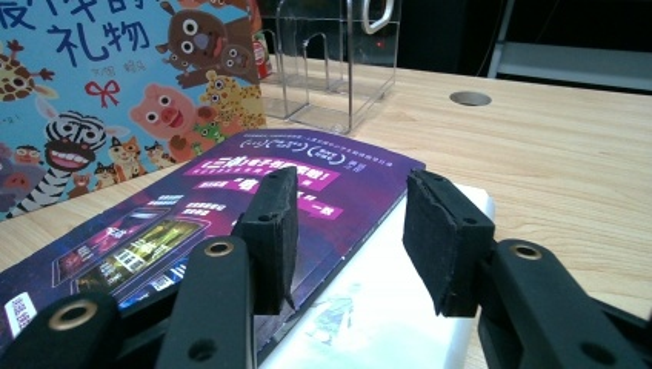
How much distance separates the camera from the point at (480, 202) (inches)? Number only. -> 7.7
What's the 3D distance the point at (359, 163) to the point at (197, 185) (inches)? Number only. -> 4.4
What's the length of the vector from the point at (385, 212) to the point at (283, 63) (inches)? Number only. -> 9.4
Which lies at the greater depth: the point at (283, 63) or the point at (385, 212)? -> point at (283, 63)
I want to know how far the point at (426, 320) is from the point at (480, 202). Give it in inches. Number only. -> 3.5
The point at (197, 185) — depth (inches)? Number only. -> 9.1
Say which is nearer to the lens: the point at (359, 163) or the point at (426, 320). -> point at (426, 320)
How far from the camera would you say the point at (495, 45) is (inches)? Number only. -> 63.1
